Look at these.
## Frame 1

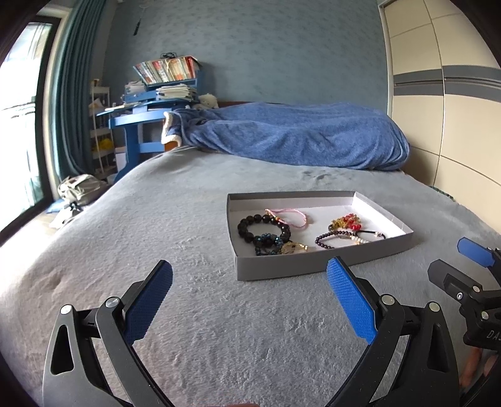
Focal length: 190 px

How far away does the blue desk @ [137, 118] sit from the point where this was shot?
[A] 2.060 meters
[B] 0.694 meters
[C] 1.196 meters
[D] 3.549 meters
C

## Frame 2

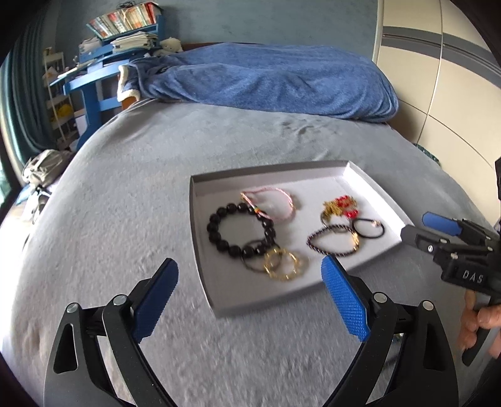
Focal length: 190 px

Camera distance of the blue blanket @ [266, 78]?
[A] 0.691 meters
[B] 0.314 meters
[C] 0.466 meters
A

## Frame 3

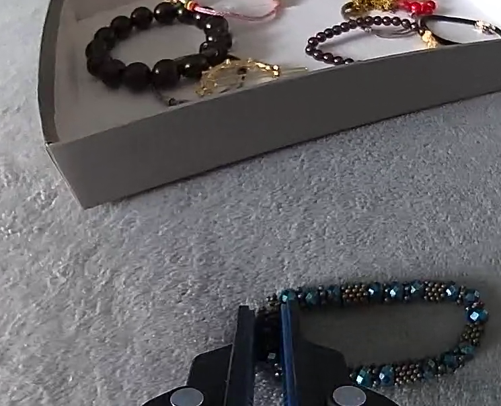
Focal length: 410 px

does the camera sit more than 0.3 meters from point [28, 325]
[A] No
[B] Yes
A

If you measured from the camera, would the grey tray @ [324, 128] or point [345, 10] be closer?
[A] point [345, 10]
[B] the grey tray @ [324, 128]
B

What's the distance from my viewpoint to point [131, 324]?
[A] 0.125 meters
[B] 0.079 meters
A

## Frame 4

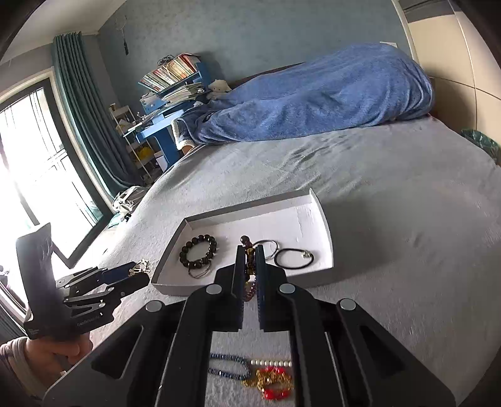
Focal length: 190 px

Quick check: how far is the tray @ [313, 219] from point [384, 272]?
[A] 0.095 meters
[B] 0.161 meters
B

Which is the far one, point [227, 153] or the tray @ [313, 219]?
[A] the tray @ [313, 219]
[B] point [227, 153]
B

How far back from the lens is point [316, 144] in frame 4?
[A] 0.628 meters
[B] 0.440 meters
A

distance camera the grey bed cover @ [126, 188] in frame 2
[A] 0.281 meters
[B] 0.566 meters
A

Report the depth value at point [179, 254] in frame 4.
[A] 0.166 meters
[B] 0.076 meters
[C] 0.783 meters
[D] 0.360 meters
D

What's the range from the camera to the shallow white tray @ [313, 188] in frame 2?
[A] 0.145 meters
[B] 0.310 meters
B

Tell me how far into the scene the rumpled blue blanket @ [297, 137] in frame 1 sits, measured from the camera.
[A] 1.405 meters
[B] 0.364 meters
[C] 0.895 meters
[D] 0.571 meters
C

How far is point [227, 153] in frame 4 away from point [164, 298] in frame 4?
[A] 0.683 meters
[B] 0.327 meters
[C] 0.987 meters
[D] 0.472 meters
A

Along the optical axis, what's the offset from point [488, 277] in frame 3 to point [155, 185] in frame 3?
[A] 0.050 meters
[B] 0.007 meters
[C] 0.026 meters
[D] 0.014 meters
C

